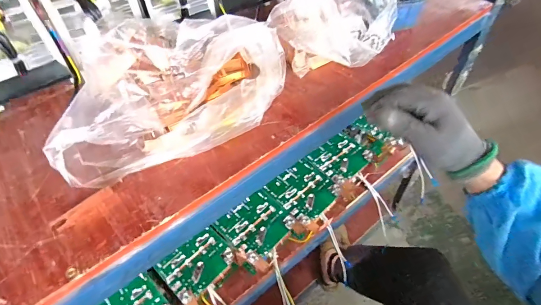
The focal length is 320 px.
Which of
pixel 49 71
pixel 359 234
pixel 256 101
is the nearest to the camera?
pixel 256 101

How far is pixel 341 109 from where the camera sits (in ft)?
1.51

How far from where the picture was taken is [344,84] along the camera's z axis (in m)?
0.50

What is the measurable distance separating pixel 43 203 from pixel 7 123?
0.18m

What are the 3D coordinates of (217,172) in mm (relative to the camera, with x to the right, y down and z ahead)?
(-68, 25, 405)

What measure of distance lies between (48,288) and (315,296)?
98.9 cm

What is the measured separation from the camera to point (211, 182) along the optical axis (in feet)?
1.30

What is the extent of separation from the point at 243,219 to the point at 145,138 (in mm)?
301

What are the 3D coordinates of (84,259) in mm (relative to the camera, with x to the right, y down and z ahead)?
(-197, 114, 339)

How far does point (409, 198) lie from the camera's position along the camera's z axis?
1.32 meters

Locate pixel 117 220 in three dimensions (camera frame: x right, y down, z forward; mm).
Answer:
(-176, 78, 368)

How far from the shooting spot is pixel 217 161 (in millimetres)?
416

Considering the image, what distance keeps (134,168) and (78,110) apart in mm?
150

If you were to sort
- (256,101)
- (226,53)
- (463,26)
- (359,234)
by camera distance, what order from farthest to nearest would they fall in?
(359,234), (463,26), (226,53), (256,101)

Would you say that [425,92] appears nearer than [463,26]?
Yes

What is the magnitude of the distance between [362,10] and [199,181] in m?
0.39

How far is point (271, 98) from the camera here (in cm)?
43.8

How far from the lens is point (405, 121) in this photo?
344 mm

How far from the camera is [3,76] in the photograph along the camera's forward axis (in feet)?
1.61

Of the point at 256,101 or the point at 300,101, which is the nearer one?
the point at 256,101

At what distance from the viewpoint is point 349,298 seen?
1.12 meters

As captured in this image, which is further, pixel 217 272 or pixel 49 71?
pixel 217 272

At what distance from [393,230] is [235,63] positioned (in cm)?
111.2
